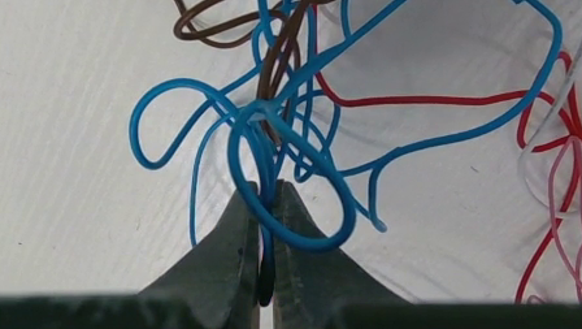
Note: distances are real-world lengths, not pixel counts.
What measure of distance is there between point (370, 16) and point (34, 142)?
0.154m

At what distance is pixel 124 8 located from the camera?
0.184 metres

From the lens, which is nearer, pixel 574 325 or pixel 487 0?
pixel 574 325

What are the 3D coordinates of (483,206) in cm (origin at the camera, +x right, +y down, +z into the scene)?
(6.3, 1.3, 18.7)

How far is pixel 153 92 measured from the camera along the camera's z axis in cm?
20.0

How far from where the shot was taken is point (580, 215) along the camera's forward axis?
17.8cm

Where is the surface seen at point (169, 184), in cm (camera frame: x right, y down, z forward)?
(-4.9, 0.7, 22.3)

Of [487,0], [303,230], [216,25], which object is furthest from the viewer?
[216,25]

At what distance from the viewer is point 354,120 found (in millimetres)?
183

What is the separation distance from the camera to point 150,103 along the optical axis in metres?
0.203

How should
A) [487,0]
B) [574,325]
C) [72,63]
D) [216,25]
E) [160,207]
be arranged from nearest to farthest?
[574,325] < [487,0] < [216,25] < [72,63] < [160,207]

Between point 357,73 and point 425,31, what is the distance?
0.080ft

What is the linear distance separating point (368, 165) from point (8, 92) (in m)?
0.147

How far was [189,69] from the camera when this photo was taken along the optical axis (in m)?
0.190

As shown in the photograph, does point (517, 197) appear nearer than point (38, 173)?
Yes

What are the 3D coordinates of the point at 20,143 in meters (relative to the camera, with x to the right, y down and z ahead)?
(-0.116, -0.009, 0.236)

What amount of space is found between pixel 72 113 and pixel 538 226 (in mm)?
174

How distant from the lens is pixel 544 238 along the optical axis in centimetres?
18.6

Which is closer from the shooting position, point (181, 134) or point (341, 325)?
point (341, 325)

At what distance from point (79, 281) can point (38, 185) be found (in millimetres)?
58

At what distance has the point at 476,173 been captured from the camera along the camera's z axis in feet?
0.593

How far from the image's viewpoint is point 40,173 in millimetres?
243
